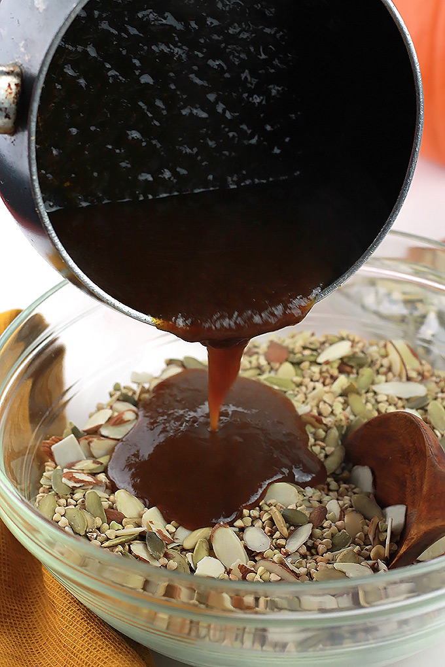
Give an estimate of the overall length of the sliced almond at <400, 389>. 21 mm
